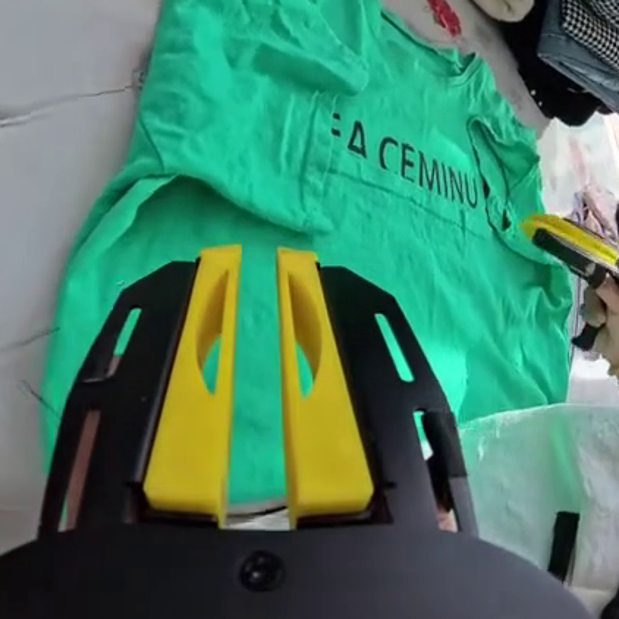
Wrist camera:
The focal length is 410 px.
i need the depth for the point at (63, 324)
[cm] approx. 18.7 centimetres
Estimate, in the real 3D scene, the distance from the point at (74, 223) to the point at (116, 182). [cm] approx. 4.2 centimetres
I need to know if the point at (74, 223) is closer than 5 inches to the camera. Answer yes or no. no
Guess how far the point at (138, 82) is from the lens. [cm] approx. 22.5 centimetres
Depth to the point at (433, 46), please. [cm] approx. 43.8 centimetres
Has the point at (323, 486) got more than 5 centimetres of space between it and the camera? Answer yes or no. yes
